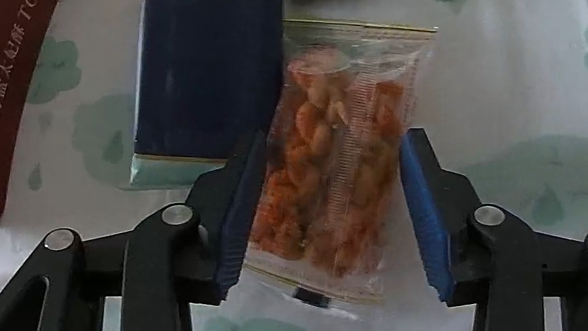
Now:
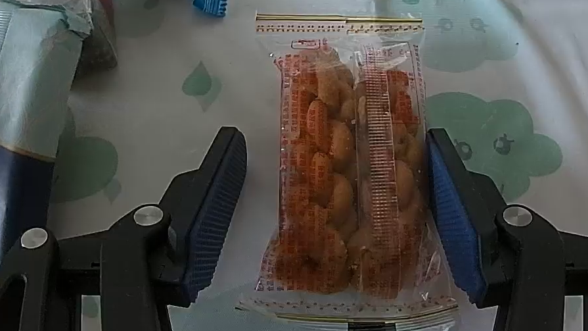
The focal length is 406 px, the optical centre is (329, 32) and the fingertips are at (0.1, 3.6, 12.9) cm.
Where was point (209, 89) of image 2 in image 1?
out of view
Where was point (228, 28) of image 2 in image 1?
out of view
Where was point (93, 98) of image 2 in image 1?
[351, 6]
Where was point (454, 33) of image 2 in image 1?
out of view
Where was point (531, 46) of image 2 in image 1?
out of view
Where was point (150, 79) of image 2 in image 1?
out of view
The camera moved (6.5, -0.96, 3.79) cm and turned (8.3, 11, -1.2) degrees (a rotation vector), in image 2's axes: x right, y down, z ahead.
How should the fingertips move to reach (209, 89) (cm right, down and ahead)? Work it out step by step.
Same point in image 1: out of view, so can't triangulate
Depth ≈ 14.1 cm
Right of the camera ≈ -4.4 cm
Down from the camera ≈ 2.0 cm
Offset = (right, down, depth) - fingertips = (-4.4, 2.0, 14.1) - (0.1, 3.6, 12.9) = (-4.5, -1.6, 1.2) cm
Is that point where the fingertips would close? no
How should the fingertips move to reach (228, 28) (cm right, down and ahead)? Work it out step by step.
Same point in image 1: out of view, so can't triangulate
Depth ≈ 15.9 cm
Right of the camera = (x - centre x) · depth / focal length = (228 - 329) · 15.9 / 406 = -4.0 cm
Down from the camera = (y - centre y) · depth / focal length = (28 - 32) · 15.9 / 406 = -0.2 cm
Offset = (right, down, depth) - fingertips = (-4.0, -0.2, 15.9) - (0.1, 3.6, 12.9) = (-4.1, -3.8, 3.0) cm
Is that point where the fingertips would close? no
